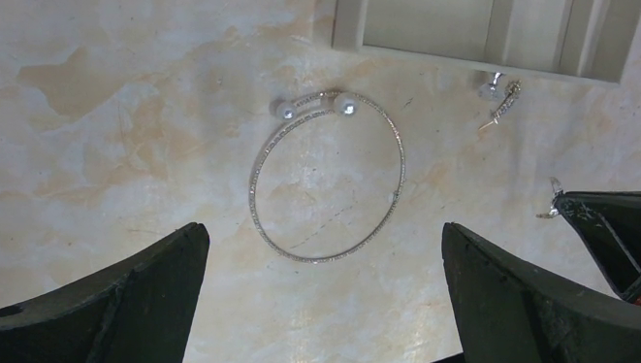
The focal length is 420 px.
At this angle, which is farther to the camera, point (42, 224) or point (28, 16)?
point (42, 224)

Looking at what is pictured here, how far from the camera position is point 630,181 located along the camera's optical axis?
1.335 feet

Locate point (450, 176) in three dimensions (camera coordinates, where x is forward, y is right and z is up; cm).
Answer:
(30.9, 9.6, 0.4)

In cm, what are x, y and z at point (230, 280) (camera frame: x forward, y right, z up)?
(26.4, -5.7, -6.2)

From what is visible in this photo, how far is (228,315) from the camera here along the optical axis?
271 millimetres

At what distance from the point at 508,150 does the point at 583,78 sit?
0.234 feet

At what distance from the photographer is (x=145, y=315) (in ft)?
0.324

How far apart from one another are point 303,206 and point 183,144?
8.3 centimetres

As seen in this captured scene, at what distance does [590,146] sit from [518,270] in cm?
33.3

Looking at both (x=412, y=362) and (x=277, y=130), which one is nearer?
(x=277, y=130)

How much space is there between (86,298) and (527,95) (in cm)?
32.0

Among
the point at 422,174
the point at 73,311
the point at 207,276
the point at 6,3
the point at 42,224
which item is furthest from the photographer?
the point at 422,174

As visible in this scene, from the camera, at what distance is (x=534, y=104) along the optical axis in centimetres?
32.0

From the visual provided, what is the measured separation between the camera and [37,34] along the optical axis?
0.183m

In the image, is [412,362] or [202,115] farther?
[412,362]

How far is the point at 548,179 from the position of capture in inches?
14.00

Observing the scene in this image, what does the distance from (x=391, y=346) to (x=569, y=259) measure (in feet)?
0.673

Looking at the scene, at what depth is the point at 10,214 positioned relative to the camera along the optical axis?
0.202 metres

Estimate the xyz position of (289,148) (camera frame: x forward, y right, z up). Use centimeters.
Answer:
(25.0, -1.8, 2.0)

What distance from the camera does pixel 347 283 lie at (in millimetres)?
303

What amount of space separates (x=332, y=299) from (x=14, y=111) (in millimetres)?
220

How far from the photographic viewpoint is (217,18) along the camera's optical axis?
0.211 meters

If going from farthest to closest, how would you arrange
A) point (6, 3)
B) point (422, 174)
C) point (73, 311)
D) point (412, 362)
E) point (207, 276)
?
1. point (412, 362)
2. point (422, 174)
3. point (207, 276)
4. point (6, 3)
5. point (73, 311)
